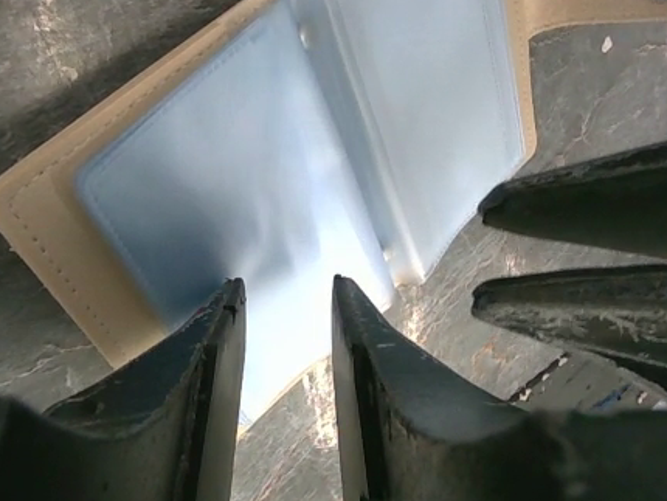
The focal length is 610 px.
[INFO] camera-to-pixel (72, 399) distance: 7.8 cm
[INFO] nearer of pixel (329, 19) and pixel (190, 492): pixel (190, 492)
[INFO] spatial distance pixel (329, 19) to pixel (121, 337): 8.6 cm
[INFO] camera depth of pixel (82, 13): 10.9 cm
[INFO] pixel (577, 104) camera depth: 24.0 cm
